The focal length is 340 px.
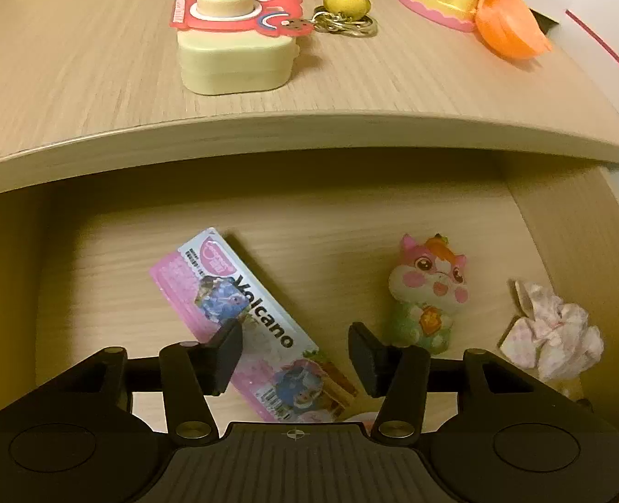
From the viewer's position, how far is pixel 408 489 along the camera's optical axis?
4.5 centimetres

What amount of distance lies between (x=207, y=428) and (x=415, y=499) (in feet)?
0.138

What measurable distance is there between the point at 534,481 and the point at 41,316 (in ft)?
0.843

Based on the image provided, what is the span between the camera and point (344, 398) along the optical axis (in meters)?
0.170

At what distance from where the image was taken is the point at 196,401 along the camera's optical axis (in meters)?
0.069

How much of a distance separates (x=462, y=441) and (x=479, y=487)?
13mm

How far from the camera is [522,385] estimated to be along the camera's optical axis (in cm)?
7.1

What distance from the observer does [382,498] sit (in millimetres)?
43

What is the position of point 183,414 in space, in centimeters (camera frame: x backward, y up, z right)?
(-6.4, -3.5, -2.7)

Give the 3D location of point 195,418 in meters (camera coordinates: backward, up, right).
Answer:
(-0.063, -0.035, -0.024)

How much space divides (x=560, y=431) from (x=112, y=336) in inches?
8.62

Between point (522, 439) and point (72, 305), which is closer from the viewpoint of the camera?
point (522, 439)

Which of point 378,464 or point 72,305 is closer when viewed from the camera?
point 378,464

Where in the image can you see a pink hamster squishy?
(429, 293)

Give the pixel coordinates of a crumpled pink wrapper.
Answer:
(551, 330)

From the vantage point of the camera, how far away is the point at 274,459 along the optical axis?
53 mm

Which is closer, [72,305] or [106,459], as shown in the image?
[106,459]

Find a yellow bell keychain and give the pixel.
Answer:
(347, 12)

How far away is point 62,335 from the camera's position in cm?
17.3

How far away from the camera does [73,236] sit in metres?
0.203
